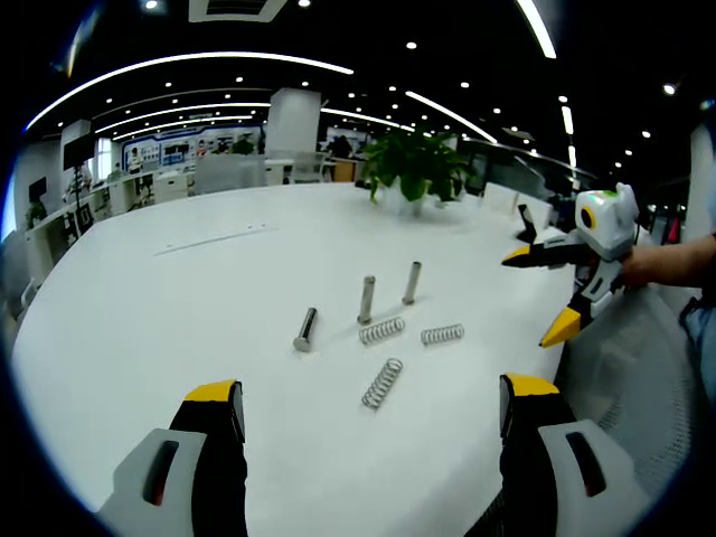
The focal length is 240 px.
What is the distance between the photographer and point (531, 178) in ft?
13.86

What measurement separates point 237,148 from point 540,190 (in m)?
5.86

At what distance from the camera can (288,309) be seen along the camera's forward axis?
0.28 m

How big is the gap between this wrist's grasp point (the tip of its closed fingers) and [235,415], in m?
0.07

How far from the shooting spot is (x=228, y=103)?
4.06 meters

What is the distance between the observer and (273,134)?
14.192 feet

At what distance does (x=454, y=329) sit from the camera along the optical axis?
0.27 metres

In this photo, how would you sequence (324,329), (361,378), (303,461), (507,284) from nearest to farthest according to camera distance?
(303,461), (361,378), (324,329), (507,284)

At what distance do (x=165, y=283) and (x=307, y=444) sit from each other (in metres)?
0.32

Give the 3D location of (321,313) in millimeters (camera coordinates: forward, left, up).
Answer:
(279, 55, -50)

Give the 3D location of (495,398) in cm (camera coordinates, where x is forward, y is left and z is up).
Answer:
(18.6, -12.6, -12.6)

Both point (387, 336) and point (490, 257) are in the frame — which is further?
point (490, 257)

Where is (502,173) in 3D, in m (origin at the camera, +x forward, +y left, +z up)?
(4.758, -3.294, 2.389)

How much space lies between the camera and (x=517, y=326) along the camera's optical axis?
296mm

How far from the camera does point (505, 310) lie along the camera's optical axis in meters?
0.33

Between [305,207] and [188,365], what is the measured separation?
0.61 meters

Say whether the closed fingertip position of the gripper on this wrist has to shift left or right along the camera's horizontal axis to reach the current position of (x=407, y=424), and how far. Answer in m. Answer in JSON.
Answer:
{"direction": "right", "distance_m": 0.029}

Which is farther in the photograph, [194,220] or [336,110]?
[336,110]

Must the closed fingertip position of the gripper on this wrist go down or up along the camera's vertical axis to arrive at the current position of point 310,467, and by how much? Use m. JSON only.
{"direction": "down", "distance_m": 0.079}

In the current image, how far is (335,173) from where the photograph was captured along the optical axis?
4255 millimetres

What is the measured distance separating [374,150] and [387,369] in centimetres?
75.2

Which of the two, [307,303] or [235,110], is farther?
[235,110]

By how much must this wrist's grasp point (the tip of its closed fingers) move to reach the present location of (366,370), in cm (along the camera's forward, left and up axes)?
(9.8, 0.5, -3.6)

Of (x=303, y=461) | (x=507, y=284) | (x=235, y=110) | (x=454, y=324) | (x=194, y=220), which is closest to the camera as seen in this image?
(x=303, y=461)

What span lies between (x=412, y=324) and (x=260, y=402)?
7.59 inches

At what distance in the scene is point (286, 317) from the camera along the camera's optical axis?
264 mm

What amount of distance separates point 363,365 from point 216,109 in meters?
7.17
